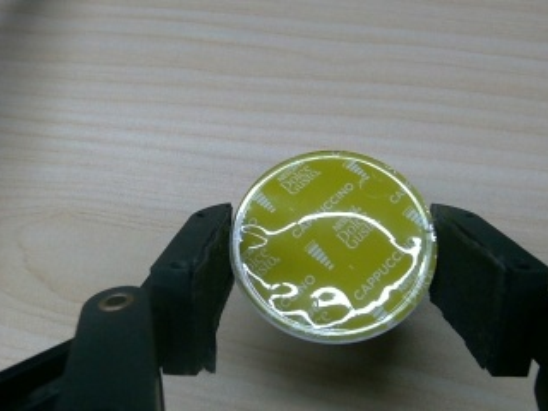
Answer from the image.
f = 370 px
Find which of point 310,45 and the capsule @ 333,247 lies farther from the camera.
point 310,45

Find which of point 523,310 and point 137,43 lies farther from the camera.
point 137,43

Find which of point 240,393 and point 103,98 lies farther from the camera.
point 103,98

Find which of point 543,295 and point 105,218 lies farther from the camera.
point 105,218

